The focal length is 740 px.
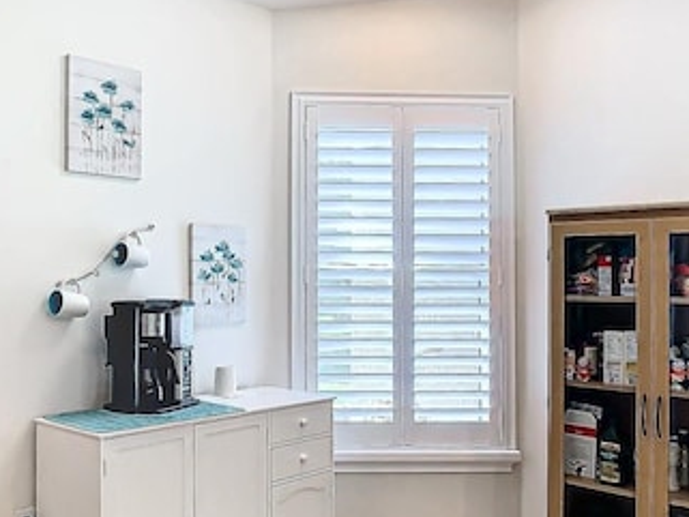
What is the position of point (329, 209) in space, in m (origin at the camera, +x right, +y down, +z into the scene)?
(-0.08, -0.23, 3.56)

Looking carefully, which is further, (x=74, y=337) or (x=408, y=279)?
(x=408, y=279)

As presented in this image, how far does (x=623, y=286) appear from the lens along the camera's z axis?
9.94 feet

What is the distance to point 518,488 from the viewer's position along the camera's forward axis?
11.7 ft

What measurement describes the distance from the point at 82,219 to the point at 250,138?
1.01 m

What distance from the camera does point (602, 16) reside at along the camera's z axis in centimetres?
343

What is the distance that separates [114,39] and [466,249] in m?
1.81

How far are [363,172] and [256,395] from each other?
3.85 feet

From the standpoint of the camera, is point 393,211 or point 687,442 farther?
point 393,211

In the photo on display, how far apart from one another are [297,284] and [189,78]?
41.9 inches

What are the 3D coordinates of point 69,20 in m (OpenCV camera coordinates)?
(-1.06, -0.91, 2.81)

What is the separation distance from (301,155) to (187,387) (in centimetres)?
133

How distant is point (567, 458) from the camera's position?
3136mm

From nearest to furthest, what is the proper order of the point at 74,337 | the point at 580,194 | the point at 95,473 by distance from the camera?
the point at 95,473 < the point at 74,337 < the point at 580,194

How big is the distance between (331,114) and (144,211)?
106 centimetres

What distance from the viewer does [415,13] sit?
3651mm

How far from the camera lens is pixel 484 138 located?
361 centimetres

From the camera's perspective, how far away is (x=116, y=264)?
2.86 metres

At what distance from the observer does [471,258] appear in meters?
3.55

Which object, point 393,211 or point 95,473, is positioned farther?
point 393,211

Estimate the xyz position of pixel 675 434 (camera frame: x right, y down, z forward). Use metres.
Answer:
(1.24, 0.67, 2.88)

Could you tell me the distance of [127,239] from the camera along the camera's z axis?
9.54 ft

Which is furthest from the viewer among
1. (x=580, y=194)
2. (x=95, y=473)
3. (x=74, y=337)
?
(x=580, y=194)
